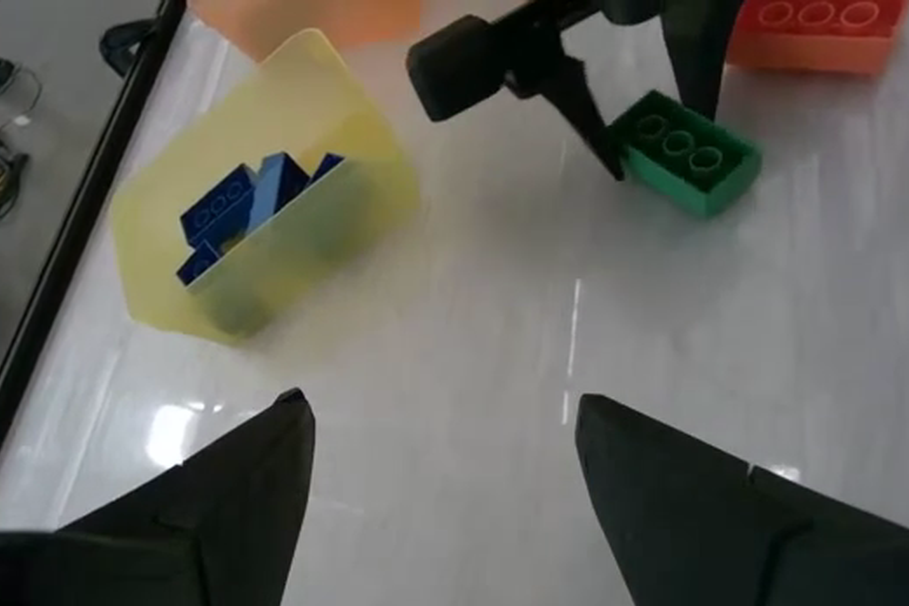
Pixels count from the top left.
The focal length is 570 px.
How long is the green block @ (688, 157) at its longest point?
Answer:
Somewhere around 0.067 m.
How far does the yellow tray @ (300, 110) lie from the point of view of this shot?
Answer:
Maybe 0.392 m.
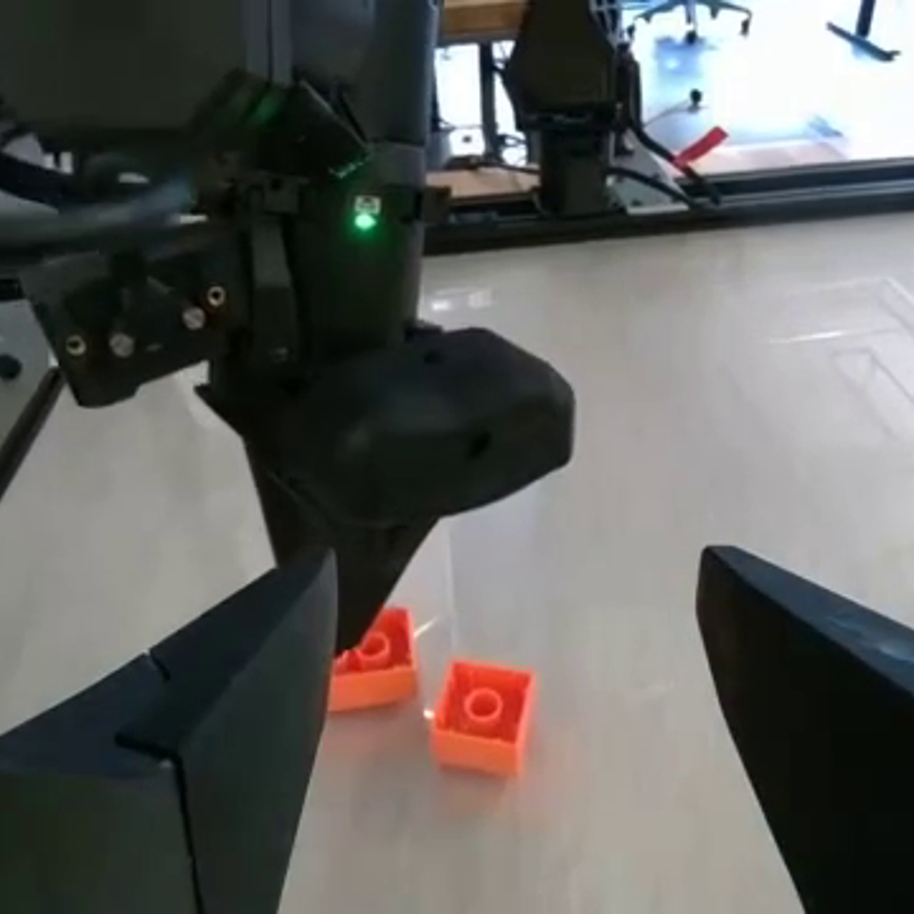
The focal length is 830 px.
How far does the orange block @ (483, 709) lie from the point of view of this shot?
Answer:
Maybe 0.297 m.
